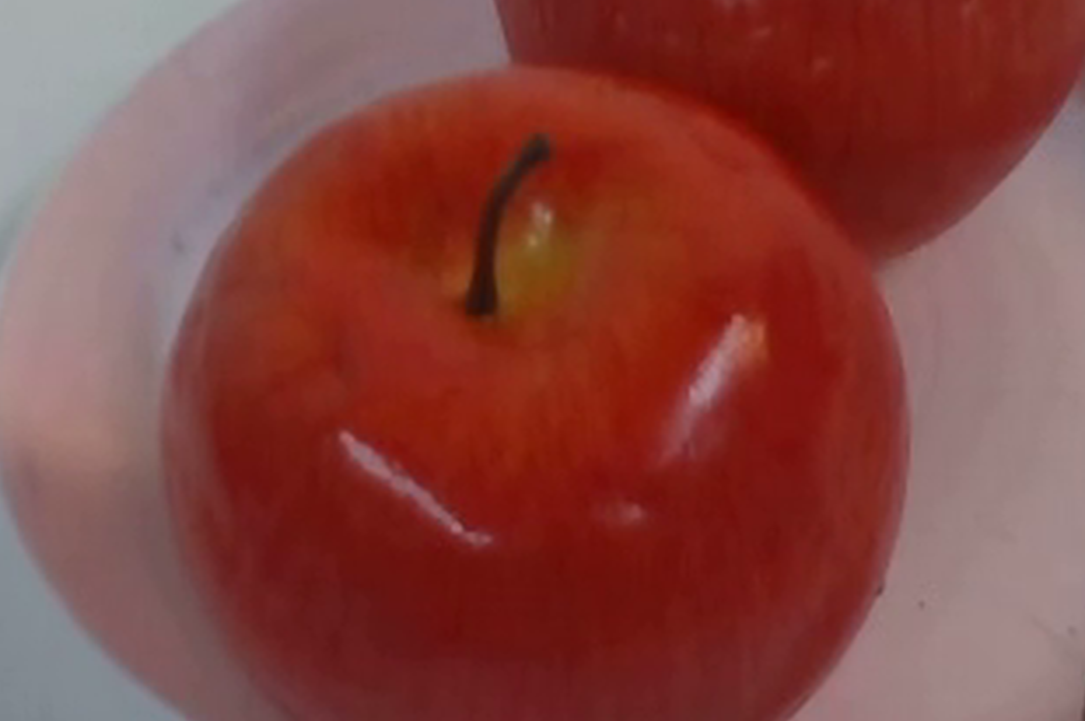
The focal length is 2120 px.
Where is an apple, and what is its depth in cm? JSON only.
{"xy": [540, 418], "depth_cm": 20.8}
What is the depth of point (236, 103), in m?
0.342
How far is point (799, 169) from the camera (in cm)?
26.4
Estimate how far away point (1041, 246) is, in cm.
30.4
